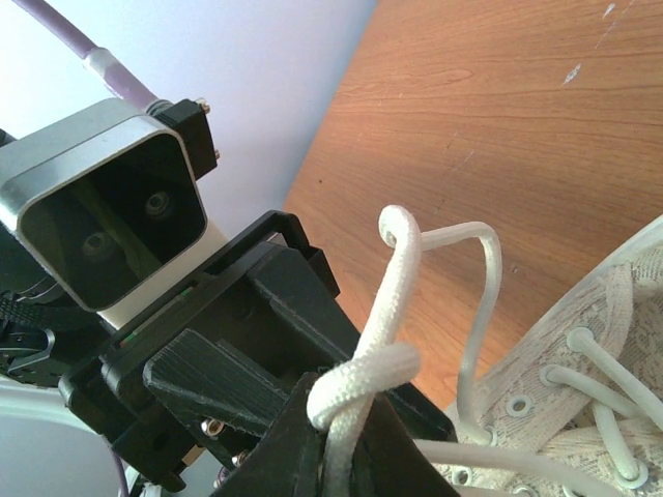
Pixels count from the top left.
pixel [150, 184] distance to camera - 10.5 centimeters
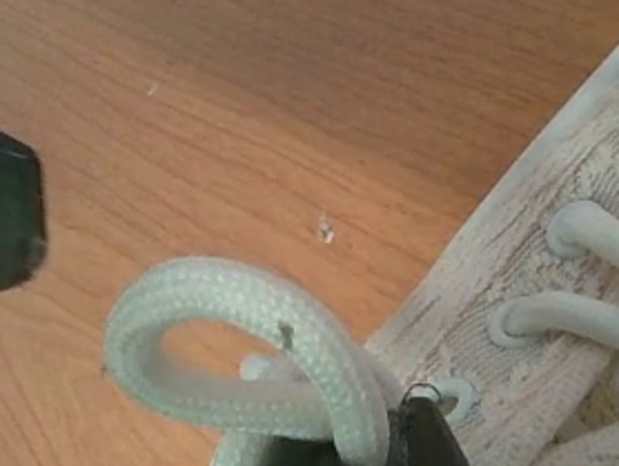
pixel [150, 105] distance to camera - 27.2 centimeters
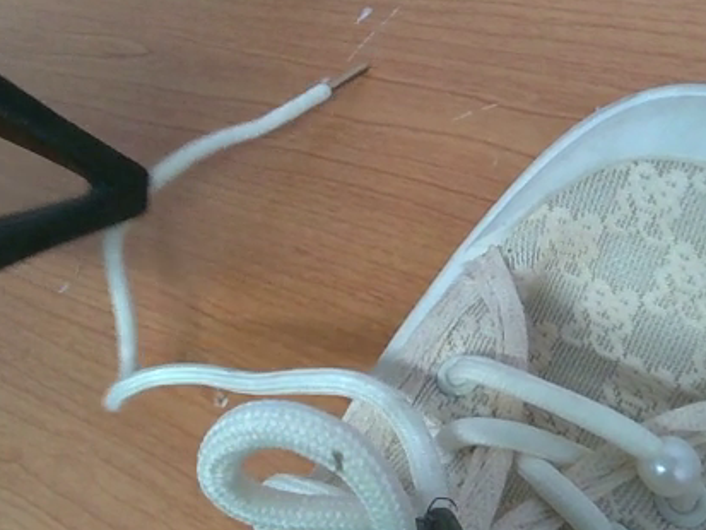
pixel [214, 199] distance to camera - 25.0 centimeters
